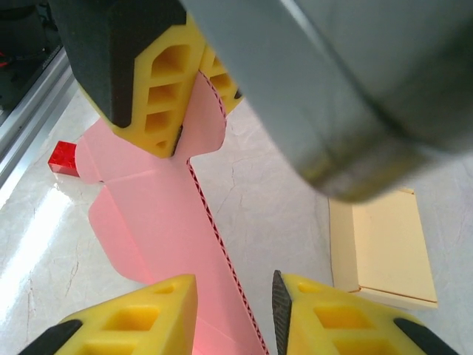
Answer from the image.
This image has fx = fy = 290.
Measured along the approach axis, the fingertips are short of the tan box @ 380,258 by 0.194 m.
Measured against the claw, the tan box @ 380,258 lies right.
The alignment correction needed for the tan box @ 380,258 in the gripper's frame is 0.169 m to the right and 0.160 m down.
